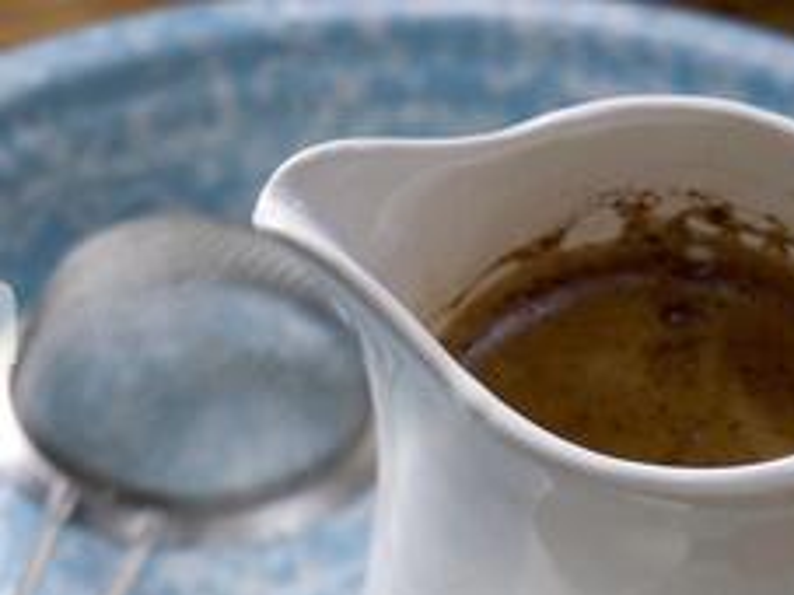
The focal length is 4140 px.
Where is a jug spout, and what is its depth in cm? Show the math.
Position in the image: (365, 218)
Endpoints: (295, 155), (438, 285)
Size in the image = √((438 - 295)² + (285 - 155)²) = 193 px
True size ≈ 2.5 cm
Distance from the camera = focal length × true size / size in the image = 4140 × 2.5 / 193 = 53.6 cm
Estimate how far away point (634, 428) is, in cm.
55.2
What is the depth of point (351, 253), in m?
0.532
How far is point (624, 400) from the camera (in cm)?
55.7
